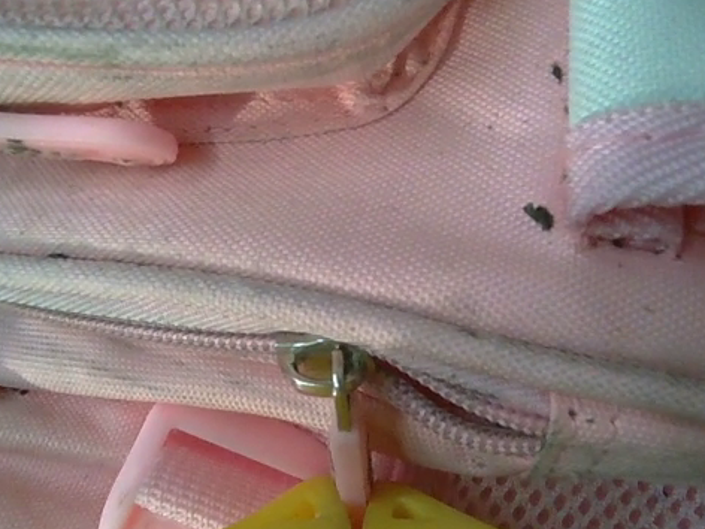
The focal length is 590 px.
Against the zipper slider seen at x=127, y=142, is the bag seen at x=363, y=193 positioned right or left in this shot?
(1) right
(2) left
1
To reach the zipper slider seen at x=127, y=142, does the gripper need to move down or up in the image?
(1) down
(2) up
2
